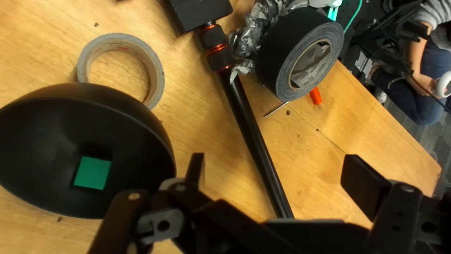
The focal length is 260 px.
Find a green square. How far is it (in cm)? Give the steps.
Pixel: (92, 172)
Opposite edges: (88, 188), (95, 158)
Apparent size = sqrt((95 - 88)^2 + (188 - 158)^2) = 31 px
True size ≈ 3.4 cm
Depth = focal length * true size / apparent size = 260 * 3.4 / 31 = 28.5 cm
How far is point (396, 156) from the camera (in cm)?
60.2
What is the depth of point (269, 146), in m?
0.443
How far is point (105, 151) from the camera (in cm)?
32.0
